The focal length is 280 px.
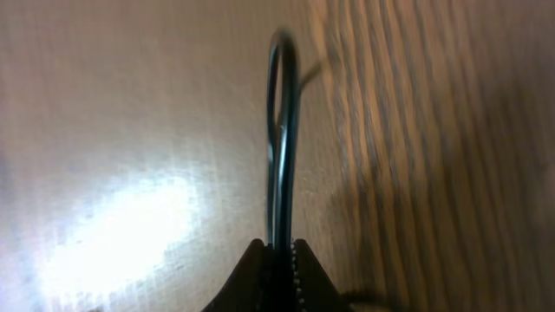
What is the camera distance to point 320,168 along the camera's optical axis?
0.514ft

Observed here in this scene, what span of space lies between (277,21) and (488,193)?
0.496 feet

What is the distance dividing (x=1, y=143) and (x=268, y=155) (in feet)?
0.522

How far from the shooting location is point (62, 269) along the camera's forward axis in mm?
162

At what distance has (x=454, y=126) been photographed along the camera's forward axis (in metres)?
0.154

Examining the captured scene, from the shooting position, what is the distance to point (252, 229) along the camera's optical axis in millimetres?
157

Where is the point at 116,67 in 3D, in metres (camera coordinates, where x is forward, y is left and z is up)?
(0.163, 0.095, 0.052)

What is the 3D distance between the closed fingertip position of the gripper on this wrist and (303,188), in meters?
0.065

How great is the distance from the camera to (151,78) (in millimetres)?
162

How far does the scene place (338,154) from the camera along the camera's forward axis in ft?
0.513

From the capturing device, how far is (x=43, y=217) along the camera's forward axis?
163 millimetres

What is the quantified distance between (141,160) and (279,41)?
0.104m

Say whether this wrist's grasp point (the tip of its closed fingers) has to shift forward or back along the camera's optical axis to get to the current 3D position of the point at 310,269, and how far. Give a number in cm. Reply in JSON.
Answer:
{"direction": "back", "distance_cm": 2.4}

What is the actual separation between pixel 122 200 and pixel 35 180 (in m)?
0.055

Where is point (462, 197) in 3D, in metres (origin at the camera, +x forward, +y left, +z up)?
(0.153, -0.100, -0.022)

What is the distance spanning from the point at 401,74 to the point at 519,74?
64mm

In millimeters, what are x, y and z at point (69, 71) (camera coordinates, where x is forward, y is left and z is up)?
(164, 124, 50)

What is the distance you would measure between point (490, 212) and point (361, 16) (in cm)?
13.0

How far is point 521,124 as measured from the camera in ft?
0.500

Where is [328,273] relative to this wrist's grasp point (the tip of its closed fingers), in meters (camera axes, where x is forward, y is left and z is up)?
(0.060, -0.028, -0.031)

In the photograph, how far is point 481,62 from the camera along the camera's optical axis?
0.154 meters

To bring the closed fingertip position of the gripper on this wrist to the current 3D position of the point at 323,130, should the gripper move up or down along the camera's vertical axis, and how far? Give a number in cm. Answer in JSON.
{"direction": "up", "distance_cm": 4.8}
